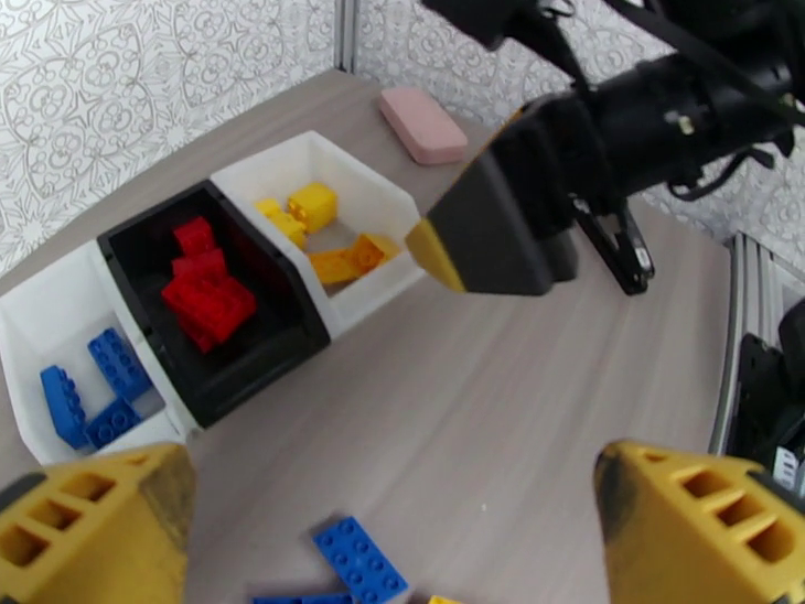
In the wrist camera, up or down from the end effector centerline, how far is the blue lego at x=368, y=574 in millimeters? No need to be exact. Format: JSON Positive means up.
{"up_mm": -198}
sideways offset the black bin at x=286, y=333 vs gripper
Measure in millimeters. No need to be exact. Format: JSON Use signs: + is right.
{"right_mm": -73}
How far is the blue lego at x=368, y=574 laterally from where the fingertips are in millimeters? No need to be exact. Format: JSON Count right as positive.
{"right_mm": -13}
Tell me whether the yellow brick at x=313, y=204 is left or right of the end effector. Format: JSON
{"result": "left"}
